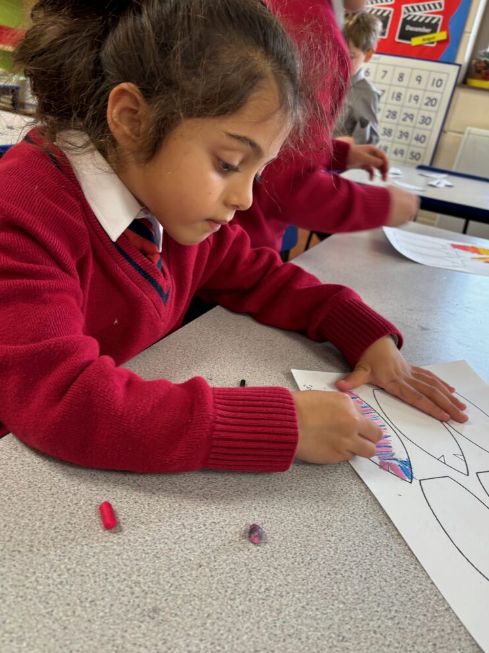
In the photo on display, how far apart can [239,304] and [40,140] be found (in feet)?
1.18

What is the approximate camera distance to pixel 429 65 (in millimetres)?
3162

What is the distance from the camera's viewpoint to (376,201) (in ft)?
3.47

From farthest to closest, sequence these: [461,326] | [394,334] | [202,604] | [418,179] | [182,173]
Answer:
[418,179]
[461,326]
[394,334]
[182,173]
[202,604]

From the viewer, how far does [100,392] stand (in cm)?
46

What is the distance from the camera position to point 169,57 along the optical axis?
1.70 feet

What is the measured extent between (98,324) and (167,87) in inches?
11.1

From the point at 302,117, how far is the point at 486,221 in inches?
50.6

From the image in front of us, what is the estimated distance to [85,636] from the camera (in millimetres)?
330

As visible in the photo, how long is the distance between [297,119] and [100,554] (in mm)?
499

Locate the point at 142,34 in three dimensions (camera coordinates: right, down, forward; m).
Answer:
(-0.10, -0.29, 0.52)

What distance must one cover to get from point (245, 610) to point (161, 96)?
466 mm

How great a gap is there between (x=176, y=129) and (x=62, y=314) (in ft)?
0.72

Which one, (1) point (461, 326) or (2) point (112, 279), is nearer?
(2) point (112, 279)

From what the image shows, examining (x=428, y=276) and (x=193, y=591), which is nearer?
(x=193, y=591)

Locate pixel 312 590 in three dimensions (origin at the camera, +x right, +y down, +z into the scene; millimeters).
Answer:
(50, 194, 388)

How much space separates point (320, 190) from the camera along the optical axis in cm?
104

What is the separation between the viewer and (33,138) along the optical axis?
0.59 metres

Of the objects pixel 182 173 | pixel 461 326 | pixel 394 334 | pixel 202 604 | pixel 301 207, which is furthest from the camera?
pixel 301 207

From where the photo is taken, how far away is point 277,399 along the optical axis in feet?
1.69

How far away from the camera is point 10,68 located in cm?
62

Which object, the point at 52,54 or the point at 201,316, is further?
the point at 201,316

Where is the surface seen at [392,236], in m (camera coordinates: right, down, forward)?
(0.36, -0.22, 1.29)
